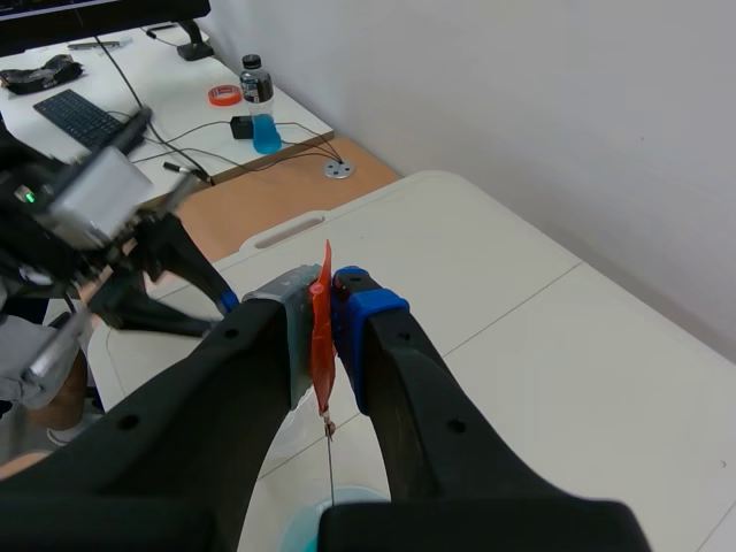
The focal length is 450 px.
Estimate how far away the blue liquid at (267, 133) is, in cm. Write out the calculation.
Physical size ≈ 9.2 cm
Opposite edges: (267, 114), (267, 153)
Size in pixels = 153 - 114 = 39 px
Depth = focal length * physical size / size in pixels = 450 * 9.2 / 39 = 106.2 cm
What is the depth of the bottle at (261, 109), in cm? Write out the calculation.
Physical size ≈ 22.6 cm
Opposite edges: (250, 56), (271, 153)
Size in pixels = sqrt((271 - 250)^2 + (153 - 56)^2) = 99 px
Depth = focal length * physical size / size in pixels = 450 * 22.6 / 99 = 102.7 cm
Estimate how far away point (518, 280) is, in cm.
56.0
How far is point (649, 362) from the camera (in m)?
0.483
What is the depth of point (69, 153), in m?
1.107
